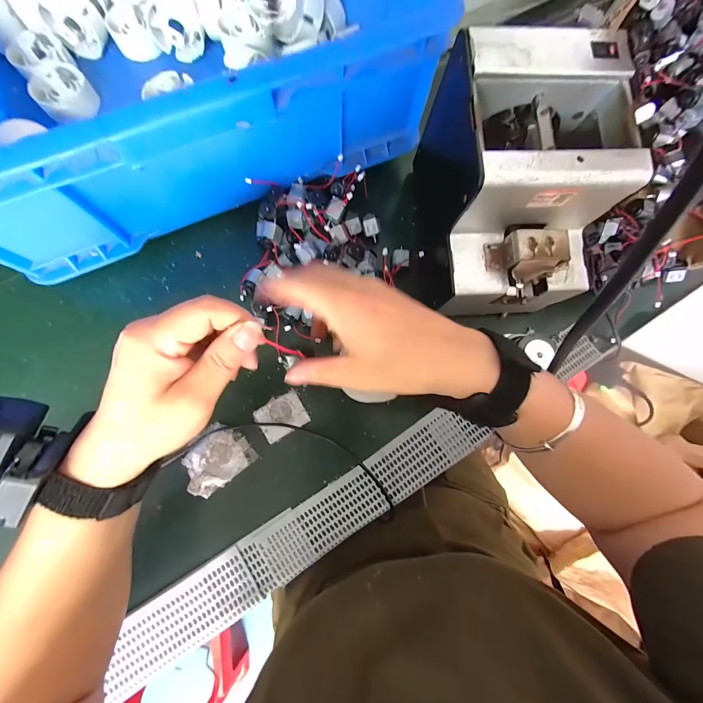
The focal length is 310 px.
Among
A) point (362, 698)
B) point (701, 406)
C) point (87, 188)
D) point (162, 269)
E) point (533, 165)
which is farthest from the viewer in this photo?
point (701, 406)

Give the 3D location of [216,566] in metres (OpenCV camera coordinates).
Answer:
(-0.124, 0.197, 0.288)

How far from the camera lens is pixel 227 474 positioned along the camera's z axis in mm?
300

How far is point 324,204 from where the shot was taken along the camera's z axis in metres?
0.318

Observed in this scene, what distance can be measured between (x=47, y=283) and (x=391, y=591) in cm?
39.5

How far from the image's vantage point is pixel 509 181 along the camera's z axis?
211 millimetres

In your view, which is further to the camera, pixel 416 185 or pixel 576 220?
pixel 416 185

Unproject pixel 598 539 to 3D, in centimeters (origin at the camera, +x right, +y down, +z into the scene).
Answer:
(18.6, 14.1, 23.6)

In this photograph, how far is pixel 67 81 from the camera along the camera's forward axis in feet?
1.052

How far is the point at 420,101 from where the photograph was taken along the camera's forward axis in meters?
0.289

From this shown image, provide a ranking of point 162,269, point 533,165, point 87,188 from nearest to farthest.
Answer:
point 533,165 < point 87,188 < point 162,269

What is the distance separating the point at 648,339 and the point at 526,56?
4.627 ft

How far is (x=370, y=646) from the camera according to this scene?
18.7 cm

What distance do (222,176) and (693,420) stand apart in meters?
1.008

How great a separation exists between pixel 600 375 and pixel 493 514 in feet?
1.988

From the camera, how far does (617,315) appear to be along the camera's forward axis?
0.349m

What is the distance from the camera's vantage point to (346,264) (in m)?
0.326

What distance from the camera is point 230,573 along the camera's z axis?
28.8 centimetres

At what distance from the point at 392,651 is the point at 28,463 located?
0.216 meters

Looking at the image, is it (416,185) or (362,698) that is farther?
(416,185)

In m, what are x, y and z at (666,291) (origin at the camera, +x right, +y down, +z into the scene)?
(0.364, -0.070, 0.362)
